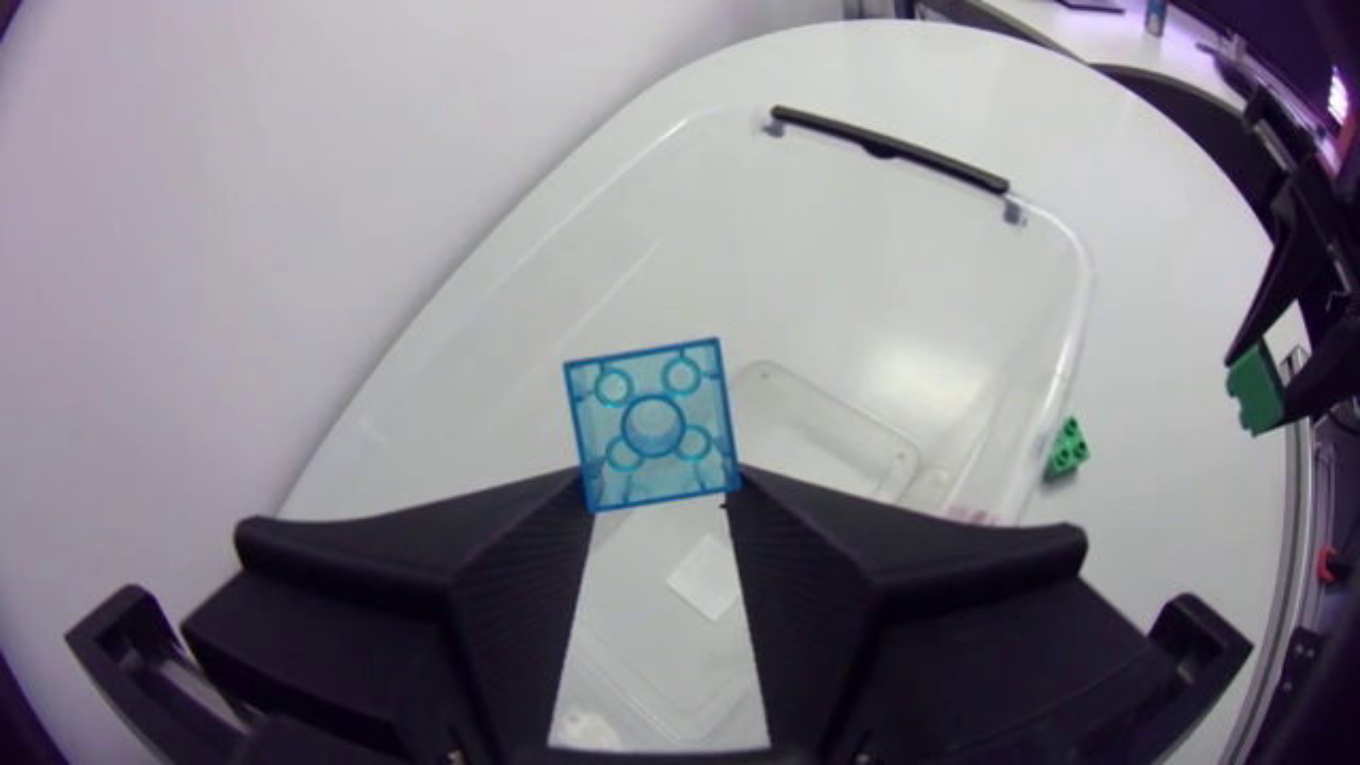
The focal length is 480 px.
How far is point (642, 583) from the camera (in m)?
0.266
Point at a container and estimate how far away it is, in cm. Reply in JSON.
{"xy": [999, 319], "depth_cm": 29.2}
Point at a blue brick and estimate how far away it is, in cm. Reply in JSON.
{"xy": [653, 428], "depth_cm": 9.8}
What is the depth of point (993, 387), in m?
0.269
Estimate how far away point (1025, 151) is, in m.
0.375
